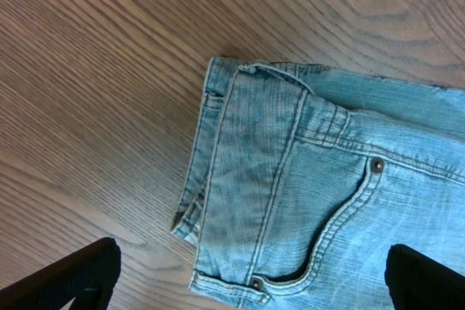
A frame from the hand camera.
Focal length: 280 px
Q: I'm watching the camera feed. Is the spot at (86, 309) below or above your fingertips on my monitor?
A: below
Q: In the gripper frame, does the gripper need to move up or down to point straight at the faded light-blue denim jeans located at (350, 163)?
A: down
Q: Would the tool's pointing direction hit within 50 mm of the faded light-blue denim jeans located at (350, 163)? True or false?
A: false
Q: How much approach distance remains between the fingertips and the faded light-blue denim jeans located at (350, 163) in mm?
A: 125 mm
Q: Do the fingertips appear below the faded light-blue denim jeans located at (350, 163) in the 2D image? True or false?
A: true
